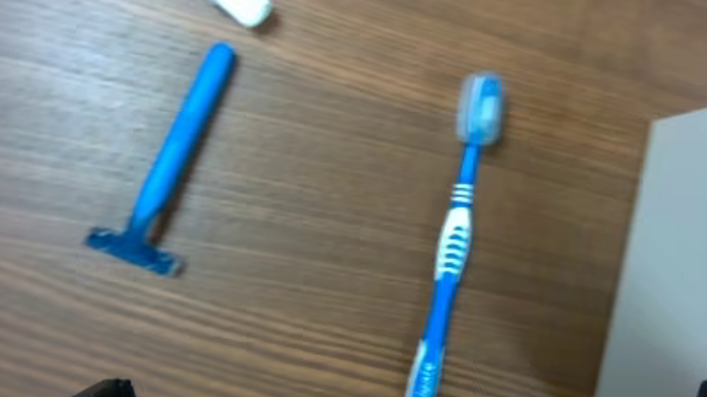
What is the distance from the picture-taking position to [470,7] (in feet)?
0.98

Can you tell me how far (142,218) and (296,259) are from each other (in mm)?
74

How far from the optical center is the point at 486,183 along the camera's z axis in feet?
0.98

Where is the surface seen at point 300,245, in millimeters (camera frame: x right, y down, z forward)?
(-26, 24, 294)

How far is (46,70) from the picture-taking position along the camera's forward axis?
0.29 meters

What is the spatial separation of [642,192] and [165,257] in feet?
0.81

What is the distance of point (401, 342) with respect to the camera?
29.5 cm

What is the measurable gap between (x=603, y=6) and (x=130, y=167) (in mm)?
260

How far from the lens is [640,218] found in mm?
291

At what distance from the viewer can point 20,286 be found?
288 millimetres

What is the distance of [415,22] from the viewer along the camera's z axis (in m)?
0.30

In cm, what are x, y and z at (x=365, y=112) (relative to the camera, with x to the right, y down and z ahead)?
(0.7, -4.4, 29.6)

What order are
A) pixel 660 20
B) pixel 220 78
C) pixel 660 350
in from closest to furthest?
pixel 660 350, pixel 220 78, pixel 660 20

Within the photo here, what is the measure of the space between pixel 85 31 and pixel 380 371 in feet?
0.72

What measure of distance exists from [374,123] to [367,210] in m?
0.04

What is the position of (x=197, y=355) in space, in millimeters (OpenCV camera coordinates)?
(-76, 77, 291)

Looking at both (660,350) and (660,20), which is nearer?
(660,350)

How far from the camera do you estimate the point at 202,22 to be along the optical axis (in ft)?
0.96

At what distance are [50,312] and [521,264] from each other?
0.23m

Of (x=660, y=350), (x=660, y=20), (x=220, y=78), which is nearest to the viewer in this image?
(x=660, y=350)

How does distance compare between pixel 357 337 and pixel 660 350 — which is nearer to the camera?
pixel 660 350

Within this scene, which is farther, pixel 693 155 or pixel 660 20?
pixel 660 20

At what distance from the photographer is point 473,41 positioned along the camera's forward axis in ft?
0.98
